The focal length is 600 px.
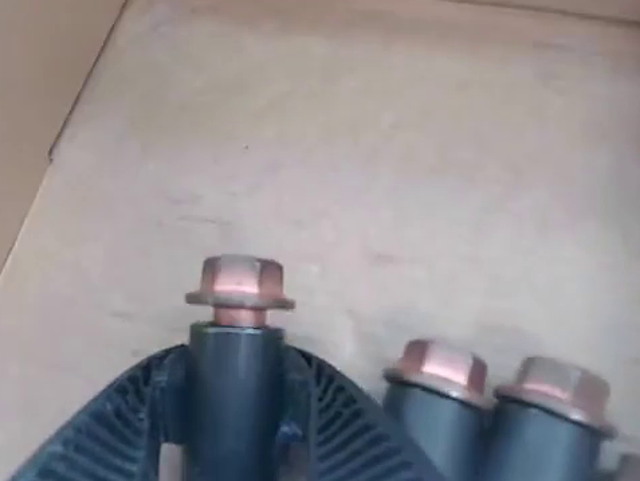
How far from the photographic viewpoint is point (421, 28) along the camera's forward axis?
190 millimetres

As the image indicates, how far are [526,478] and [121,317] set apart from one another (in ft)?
0.376

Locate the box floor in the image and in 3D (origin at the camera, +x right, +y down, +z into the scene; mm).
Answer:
[405,156], at (25, -24, 176)

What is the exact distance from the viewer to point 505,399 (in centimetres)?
12.8

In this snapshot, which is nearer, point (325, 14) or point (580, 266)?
point (580, 266)

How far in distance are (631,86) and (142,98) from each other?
0.148 metres

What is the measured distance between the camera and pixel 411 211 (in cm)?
17.0

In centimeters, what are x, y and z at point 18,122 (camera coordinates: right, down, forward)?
(-9.3, -3.6, 18.6)

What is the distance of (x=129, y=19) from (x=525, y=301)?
16.4 centimetres

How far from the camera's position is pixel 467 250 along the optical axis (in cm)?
16.4

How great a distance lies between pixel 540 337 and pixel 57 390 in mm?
131

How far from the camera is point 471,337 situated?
156 millimetres

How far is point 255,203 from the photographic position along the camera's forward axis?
17.9cm

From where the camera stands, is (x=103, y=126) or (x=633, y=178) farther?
(x=103, y=126)

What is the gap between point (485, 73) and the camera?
0.595 ft

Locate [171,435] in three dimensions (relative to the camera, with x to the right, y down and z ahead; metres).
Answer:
(-0.029, 0.038, 0.116)

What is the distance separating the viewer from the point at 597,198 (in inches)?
6.41
